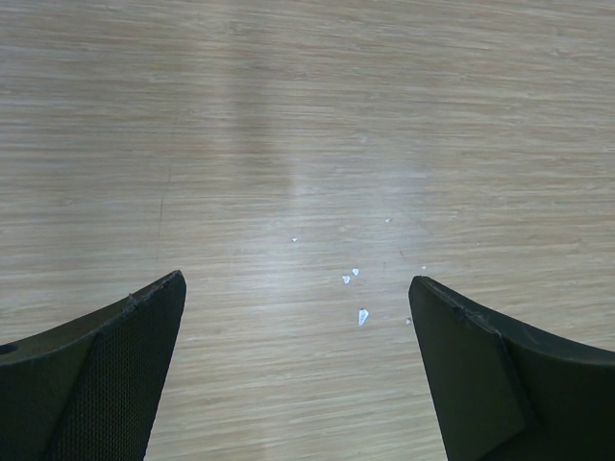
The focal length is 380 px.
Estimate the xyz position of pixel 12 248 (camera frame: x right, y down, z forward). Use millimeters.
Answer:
(-208, 11, 263)

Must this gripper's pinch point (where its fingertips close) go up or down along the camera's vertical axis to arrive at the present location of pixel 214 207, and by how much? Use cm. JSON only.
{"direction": "up", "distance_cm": 3.7}

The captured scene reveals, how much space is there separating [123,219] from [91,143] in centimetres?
5.6

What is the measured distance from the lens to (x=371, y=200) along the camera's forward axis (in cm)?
31.4

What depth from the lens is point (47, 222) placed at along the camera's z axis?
26.4cm

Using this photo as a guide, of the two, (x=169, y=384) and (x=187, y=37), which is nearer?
(x=187, y=37)

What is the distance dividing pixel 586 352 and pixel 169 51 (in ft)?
0.907

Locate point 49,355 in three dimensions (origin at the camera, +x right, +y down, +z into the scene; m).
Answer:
(-0.049, 0.023, 0.070)

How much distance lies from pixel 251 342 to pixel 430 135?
0.230m

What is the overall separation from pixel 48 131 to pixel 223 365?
0.725 ft

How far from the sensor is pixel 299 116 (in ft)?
0.930

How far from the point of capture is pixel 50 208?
26.2cm

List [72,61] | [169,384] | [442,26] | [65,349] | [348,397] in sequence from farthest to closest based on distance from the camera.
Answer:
[348,397]
[169,384]
[442,26]
[72,61]
[65,349]

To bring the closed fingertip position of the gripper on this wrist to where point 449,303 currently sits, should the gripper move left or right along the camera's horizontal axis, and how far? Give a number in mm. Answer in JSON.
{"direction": "right", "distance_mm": 45}

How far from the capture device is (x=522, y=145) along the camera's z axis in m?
0.332

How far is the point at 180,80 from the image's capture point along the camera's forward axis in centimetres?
26.0

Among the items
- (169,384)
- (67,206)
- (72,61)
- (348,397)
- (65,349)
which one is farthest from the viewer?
(348,397)

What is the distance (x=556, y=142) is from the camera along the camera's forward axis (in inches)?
13.38

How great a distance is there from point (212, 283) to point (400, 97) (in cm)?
21.0

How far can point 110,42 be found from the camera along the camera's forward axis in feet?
0.804

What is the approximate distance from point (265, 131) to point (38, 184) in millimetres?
161

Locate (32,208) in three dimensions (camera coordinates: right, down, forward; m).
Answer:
(-0.192, -0.017, 0.259)

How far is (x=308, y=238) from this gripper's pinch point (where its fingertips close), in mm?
162

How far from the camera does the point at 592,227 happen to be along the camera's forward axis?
375 millimetres

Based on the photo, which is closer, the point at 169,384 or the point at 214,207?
the point at 214,207

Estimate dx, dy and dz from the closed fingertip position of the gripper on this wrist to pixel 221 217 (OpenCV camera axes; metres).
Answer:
(-0.063, -0.030, 0.141)

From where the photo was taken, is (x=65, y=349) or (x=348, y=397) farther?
(x=348, y=397)
